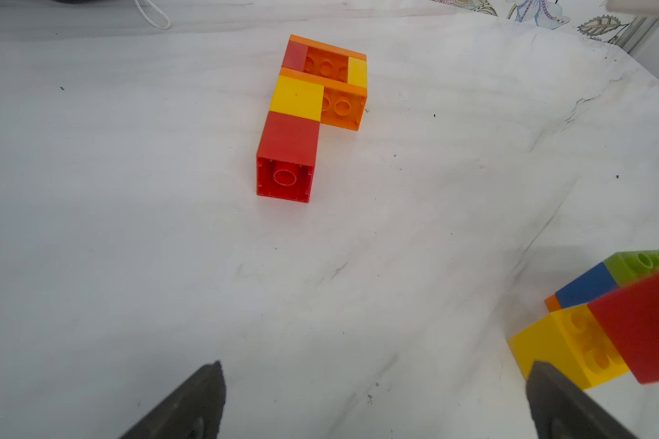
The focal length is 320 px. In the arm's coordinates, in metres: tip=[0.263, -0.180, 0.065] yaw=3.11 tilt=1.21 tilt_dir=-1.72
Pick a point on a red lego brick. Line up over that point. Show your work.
Red lego brick: pixel (288, 144)
Where the gripper would land: (339, 418)
Offset right in the image ~ -0.045 m
Offset up in the image ~ 0.119 m
Image right, in the arm's axes = (cos(yaw), sin(yaw)) = (cos(3.11), sin(3.11)) = (-1.000, 0.032)
Image up, in the arm's axes = (-sin(yaw), cos(yaw)) = (-0.032, -1.000)
Move = offset right * image right + offset up * image up = -0.045 * (-1.000, 0.032) + 0.119 * (-0.032, -1.000) = (0.041, -0.120) m
Goal = tip + move = (0.263, -0.180) + (0.041, -0.120) = (0.304, -0.300) m
Length of the move = sqrt(0.041**2 + (-0.120)**2) = 0.127 m
Lined up to begin with (within 0.02 m)? 0.127 >= 0.02, so no
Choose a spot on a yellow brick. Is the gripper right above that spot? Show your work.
Yellow brick: pixel (298, 95)
Where the gripper would land: (339, 418)
Offset right in the image ~ -0.047 m
Offset up in the image ~ 0.164 m
Image right, in the arm's axes = (cos(yaw), sin(yaw)) = (cos(3.11), sin(3.11)) = (-1.000, 0.032)
Image up, in the arm's axes = (-sin(yaw), cos(yaw)) = (-0.032, -1.000)
Move = offset right * image right + offset up * image up = -0.047 * (-1.000, 0.032) + 0.164 * (-0.032, -1.000) = (0.042, -0.166) m
Goal = tip + move = (0.263, -0.180) + (0.042, -0.166) = (0.305, -0.346) m
Length of the move = sqrt(0.042**2 + (-0.166)**2) = 0.171 m
Lined up (within 0.02 m)? 0.171 >= 0.02, so no
